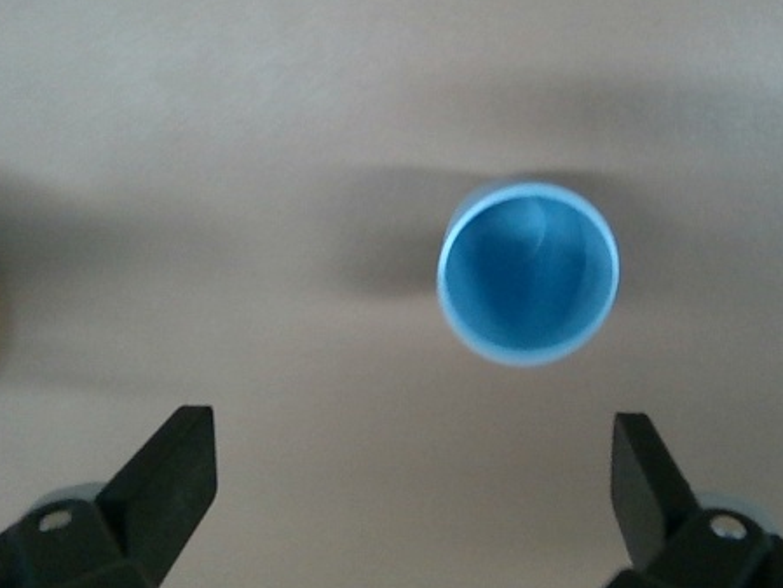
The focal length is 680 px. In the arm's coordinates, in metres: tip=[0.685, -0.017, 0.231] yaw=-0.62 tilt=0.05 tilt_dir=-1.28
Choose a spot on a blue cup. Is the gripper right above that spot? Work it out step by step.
Blue cup: pixel (527, 273)
Spot straight below the gripper: (423, 257)
Offset right in the image ≈ 0.058 m
Offset up in the image ≈ -0.009 m
Image right, in the arm's axes = (cos(yaw), sin(yaw)) = (cos(-0.62), sin(-0.62)) = (0.814, -0.581)
Image up, in the arm's axes = (-sin(yaw), cos(yaw)) = (0.581, 0.814)
Move = offset right * image right + offset up * image up = 0.058 * (0.814, -0.581) + (-0.009) * (0.581, 0.814) = (0.042, -0.041) m
Target = tip + move = (0.685, -0.017) + (0.042, -0.041) = (0.727, -0.058) m
Length of the move = sqrt(0.042^2 + (-0.041)^2) = 0.059 m
Lined up (within 0.02 m)? 0.059 >= 0.02, so no
